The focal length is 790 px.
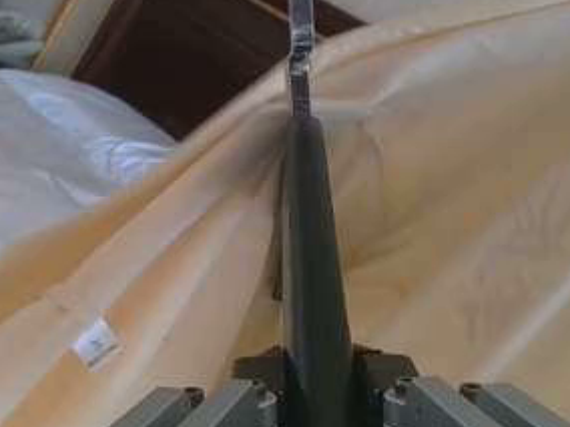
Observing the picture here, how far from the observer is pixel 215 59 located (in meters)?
2.134

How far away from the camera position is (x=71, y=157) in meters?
1.455

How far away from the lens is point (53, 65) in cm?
245.2

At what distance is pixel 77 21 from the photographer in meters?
2.438

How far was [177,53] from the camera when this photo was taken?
218.9 centimetres

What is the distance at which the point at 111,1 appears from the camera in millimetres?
2384
